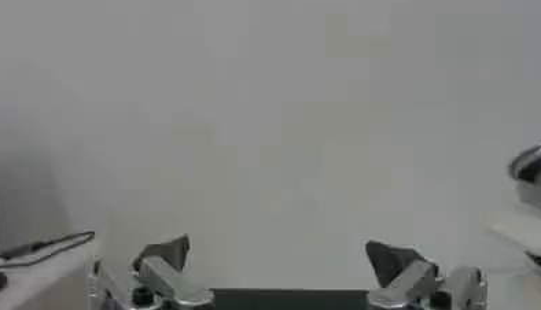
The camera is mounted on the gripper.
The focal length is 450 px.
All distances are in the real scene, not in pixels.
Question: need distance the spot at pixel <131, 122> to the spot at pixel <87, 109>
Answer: ~0.090m

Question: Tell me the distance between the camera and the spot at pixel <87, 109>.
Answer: ~0.805m

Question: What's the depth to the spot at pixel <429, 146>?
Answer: ~0.702m

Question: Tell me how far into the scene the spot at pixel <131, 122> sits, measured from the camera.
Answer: ~0.793m

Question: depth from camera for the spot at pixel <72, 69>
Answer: ~0.801m

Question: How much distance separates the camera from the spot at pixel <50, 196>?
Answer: ~0.841m

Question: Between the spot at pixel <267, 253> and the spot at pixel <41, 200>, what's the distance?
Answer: ~0.438m

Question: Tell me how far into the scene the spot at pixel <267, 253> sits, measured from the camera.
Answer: ~0.780m

